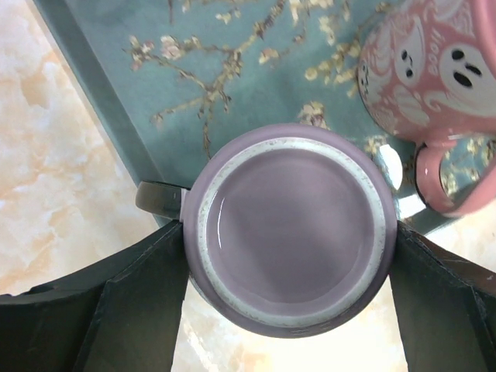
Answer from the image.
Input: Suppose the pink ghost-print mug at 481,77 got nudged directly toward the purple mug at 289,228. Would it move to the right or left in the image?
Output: left
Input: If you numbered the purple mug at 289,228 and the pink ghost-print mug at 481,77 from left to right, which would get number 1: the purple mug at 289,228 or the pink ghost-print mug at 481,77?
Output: the purple mug
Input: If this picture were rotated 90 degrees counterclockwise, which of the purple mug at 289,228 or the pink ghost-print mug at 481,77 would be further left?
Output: the pink ghost-print mug
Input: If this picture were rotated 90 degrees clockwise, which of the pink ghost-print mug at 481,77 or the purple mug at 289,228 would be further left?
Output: the purple mug
